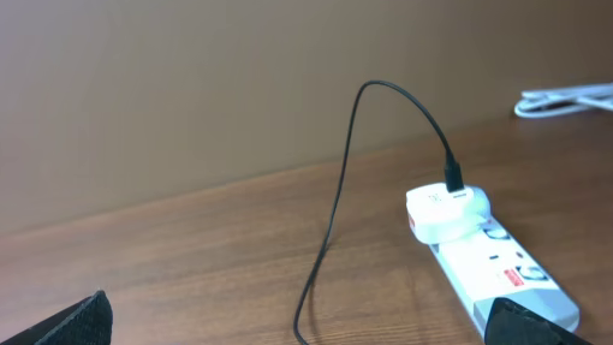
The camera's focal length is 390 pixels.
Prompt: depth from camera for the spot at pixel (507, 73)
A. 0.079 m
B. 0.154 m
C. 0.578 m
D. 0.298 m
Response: C.

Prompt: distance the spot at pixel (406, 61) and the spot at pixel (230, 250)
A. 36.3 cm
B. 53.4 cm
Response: A.

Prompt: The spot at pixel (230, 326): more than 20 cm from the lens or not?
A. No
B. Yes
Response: B.

